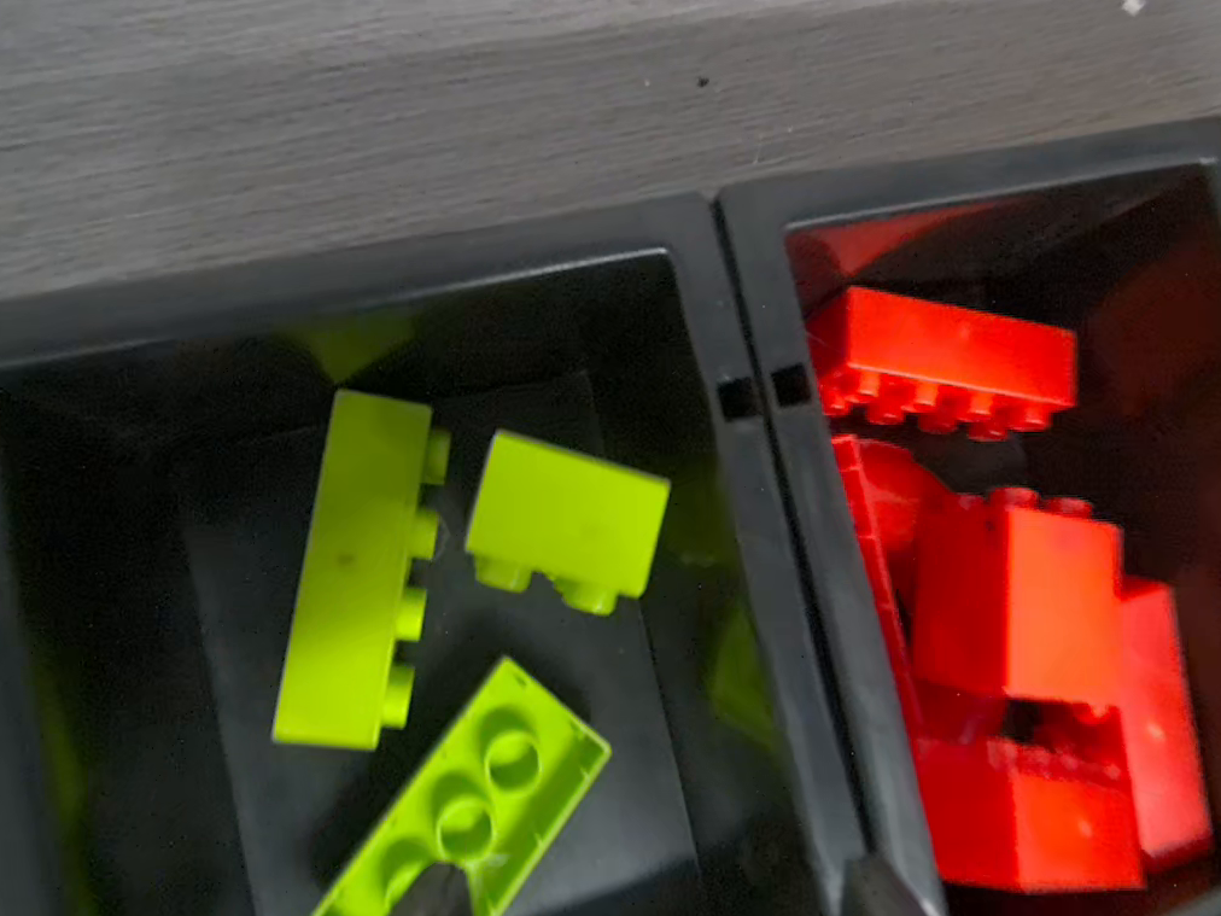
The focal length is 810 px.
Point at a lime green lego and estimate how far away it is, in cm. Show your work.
Position in the image: (494, 792)
Opposite edges: (402, 792), (523, 882)
Size in pixels = √((523 - 402)² + (882 - 792)²) = 151 px
Physical size ≈ 3.3 cm
Distance = focal length · physical size / size in pixels = 810 · 3.3 / 151 = 17.7 cm
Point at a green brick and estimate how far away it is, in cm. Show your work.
Position in the image: (566, 509)
Opposite edges: (474, 502), (653, 550)
Size in pixels = √((653 - 474)² + (550 - 502)²) = 185 px
Physical size ≈ 3.2 cm
Distance = focal length · physical size / size in pixels = 810 · 3.2 / 185 = 14.0 cm
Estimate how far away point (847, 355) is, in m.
0.192
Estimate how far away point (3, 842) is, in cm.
10.3
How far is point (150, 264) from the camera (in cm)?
19.1
